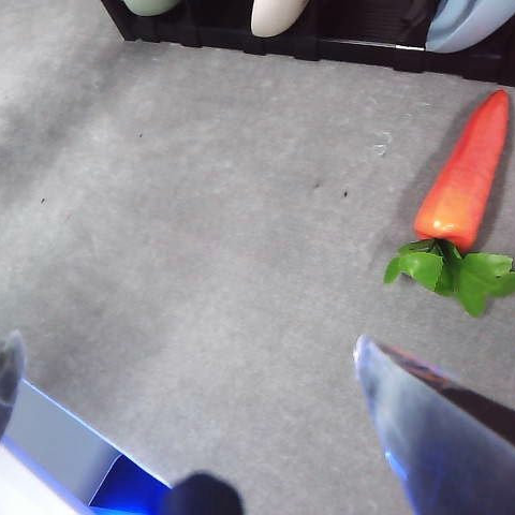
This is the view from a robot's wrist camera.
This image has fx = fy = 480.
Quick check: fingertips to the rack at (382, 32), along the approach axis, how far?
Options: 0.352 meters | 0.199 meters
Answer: 0.352 meters
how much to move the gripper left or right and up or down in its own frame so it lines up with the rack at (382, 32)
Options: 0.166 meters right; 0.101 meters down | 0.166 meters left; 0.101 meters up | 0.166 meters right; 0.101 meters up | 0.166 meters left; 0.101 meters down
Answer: 0.166 meters right; 0.101 meters up
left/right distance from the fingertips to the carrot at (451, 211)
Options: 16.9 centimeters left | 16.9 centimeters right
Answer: 16.9 centimeters right
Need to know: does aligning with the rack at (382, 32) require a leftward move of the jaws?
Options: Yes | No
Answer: No
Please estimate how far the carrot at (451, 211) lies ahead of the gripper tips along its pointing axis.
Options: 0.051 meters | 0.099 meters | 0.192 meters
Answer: 0.192 meters
